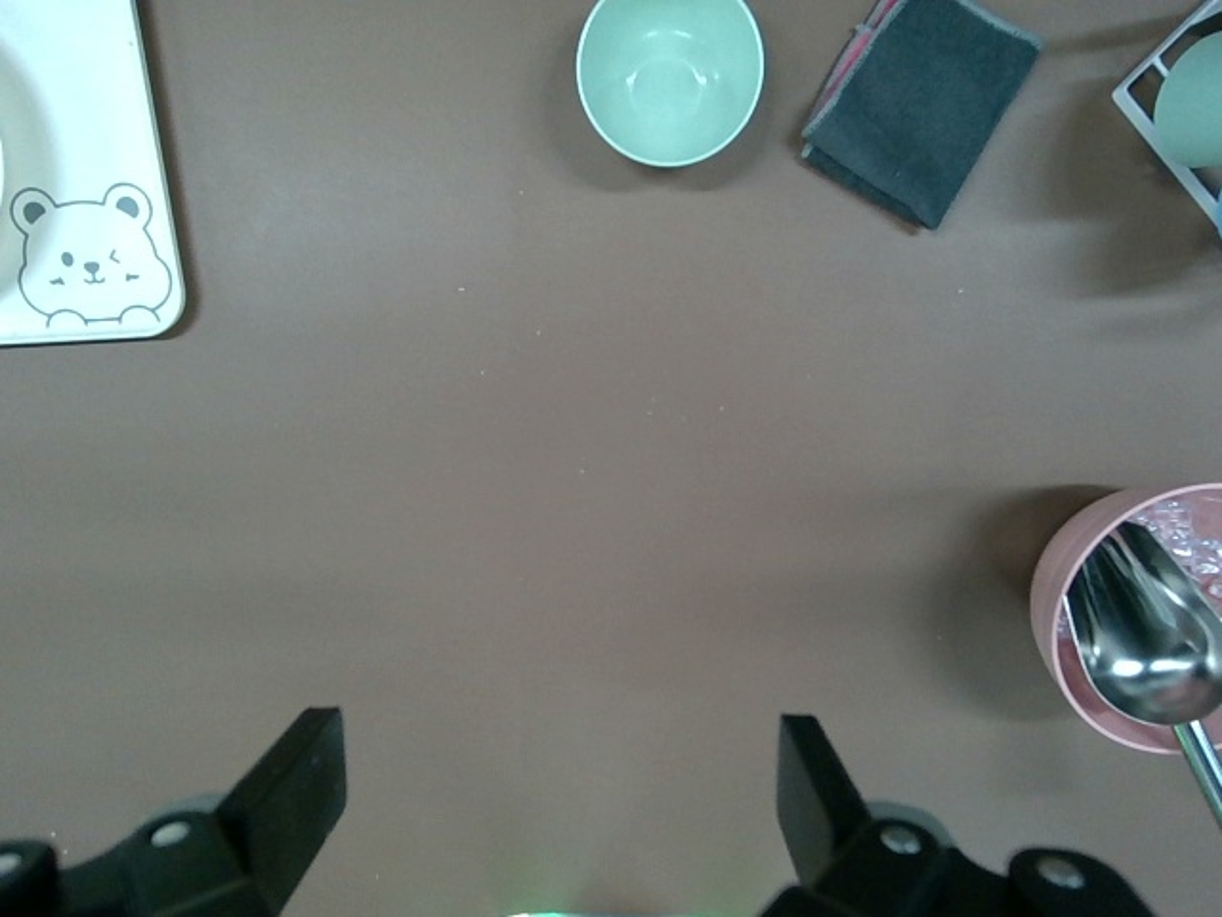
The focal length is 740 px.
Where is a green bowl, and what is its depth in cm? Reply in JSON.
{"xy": [669, 67], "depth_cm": 51.2}
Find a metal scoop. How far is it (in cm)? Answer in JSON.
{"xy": [1148, 631], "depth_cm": 52.5}
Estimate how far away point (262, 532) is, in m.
0.593
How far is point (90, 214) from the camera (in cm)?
54.2
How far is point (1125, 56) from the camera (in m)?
0.515
